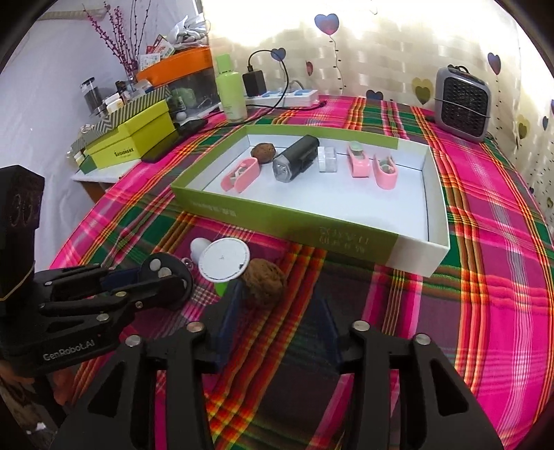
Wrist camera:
Operator: Is the separation between the spot at pixel 294,130 and the camera under 40 cm?
A: Yes B: No
Robot: A: Yes
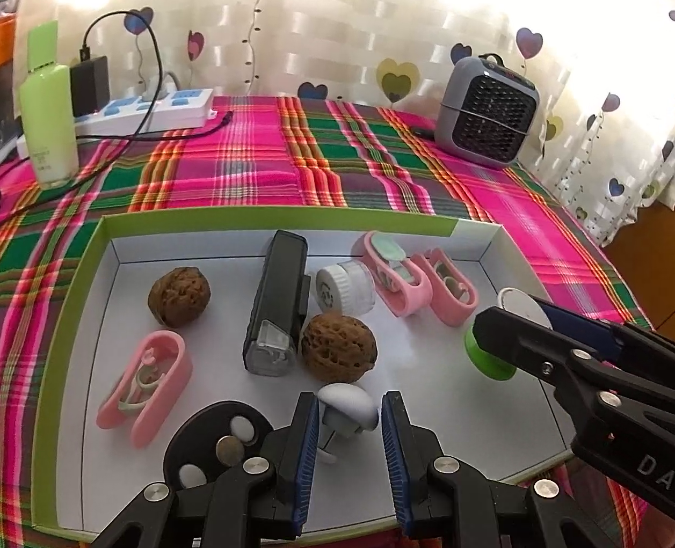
Operator: Is the separation between the spot at pixel 405,478 and the camera under 5 cm?
A: No B: Yes
Robot: A: No
